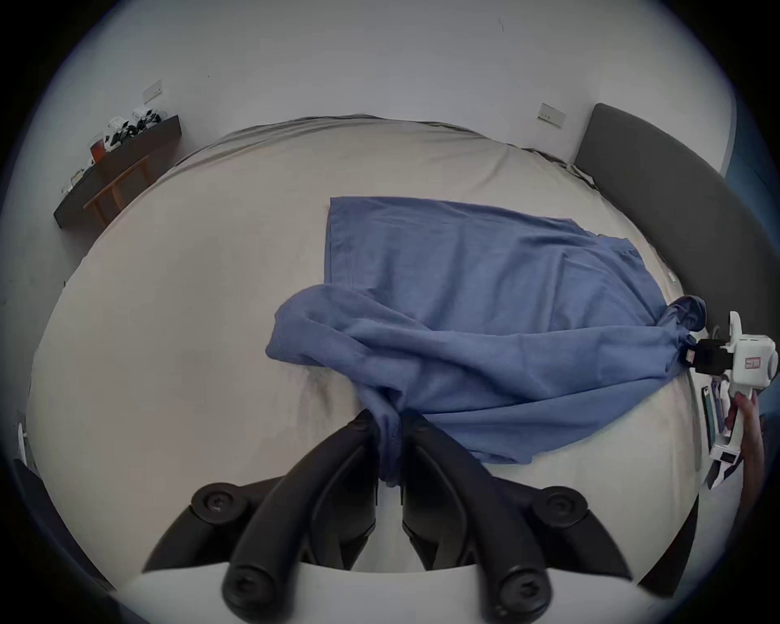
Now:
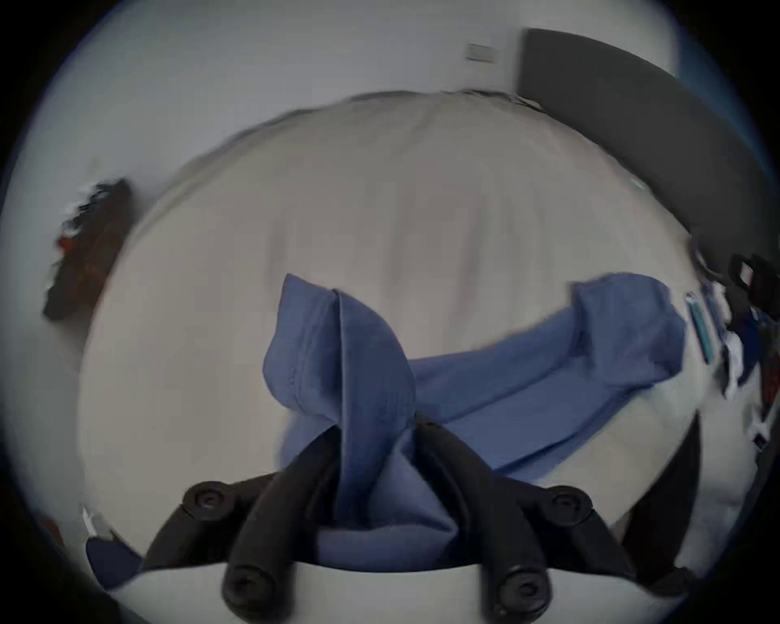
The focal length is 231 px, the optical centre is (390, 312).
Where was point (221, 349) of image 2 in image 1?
[243, 328]
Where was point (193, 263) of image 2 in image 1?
[232, 212]
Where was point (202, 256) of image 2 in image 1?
[246, 209]
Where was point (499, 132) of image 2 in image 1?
[569, 198]
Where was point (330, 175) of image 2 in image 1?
[418, 180]
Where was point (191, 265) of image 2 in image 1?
[228, 213]
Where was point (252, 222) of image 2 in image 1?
[321, 194]
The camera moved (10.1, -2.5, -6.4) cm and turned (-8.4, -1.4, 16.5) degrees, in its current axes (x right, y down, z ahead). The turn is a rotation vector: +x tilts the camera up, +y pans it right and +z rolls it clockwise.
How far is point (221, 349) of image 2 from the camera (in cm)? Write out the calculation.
In image 1: (243, 328)
Lens distortion: too large to triangulate
Depth by eye ≈ 24.5 cm
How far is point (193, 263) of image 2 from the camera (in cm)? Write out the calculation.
In image 1: (232, 212)
Lens distortion: too large to triangulate
Depth by eye ≈ 33.6 cm
